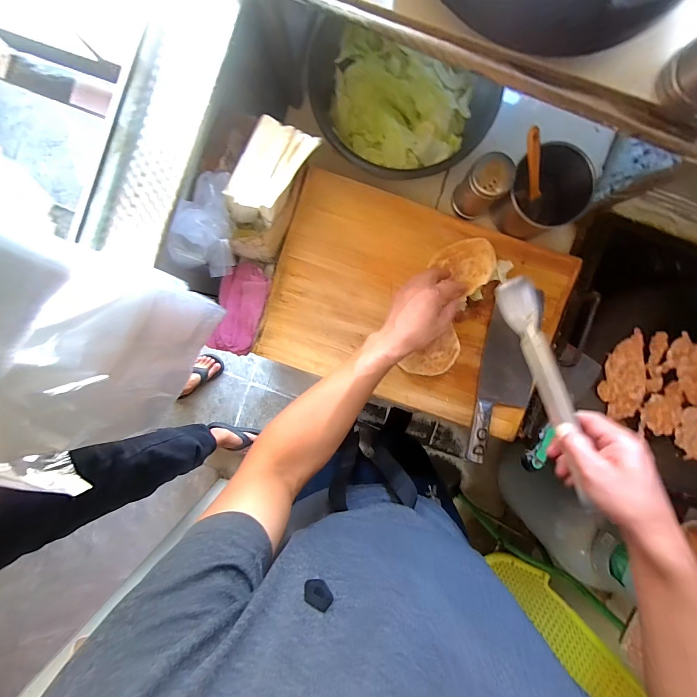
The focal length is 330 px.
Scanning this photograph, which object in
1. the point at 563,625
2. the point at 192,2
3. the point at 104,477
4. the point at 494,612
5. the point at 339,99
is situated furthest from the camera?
the point at 563,625

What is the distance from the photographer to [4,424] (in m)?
0.235

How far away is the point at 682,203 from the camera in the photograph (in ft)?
1.950

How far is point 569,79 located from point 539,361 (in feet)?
1.018

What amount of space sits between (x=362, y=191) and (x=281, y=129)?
175 mm

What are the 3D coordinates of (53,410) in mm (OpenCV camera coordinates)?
(-225, 47, 253)

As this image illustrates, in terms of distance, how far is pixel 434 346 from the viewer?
0.556 meters

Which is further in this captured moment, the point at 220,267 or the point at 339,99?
the point at 339,99

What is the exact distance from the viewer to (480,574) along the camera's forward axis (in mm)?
382

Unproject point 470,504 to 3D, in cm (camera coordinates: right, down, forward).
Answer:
(51.2, 65.7, 139.3)

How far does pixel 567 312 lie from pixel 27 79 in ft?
7.344

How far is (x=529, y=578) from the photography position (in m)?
1.081

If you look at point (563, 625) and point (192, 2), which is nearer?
point (192, 2)

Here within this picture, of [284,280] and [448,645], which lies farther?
[284,280]

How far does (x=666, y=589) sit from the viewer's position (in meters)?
0.302

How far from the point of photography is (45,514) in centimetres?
58.6

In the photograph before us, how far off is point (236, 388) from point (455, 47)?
4.420ft

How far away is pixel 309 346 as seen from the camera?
0.580 m

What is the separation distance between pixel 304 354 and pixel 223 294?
180 millimetres

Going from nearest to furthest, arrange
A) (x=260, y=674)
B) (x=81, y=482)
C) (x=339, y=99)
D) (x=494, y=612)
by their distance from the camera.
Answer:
1. (x=260, y=674)
2. (x=494, y=612)
3. (x=81, y=482)
4. (x=339, y=99)

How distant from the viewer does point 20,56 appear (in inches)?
54.58

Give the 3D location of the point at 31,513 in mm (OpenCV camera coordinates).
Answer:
(-522, 272, 546)

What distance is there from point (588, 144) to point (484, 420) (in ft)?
1.692
